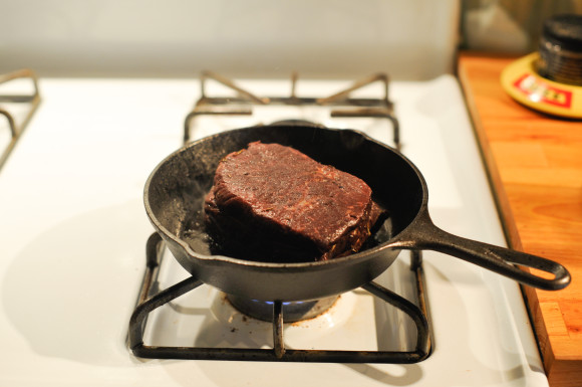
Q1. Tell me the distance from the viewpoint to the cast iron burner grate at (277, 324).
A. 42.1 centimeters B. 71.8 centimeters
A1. B

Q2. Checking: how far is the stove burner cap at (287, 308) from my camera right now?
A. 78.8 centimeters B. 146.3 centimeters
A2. A

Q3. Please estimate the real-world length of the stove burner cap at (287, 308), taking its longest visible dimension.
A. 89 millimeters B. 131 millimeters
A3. A

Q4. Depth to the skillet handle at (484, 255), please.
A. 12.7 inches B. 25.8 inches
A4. B

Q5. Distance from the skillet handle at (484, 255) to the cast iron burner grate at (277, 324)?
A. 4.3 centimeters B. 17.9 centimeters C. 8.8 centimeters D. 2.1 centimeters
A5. B

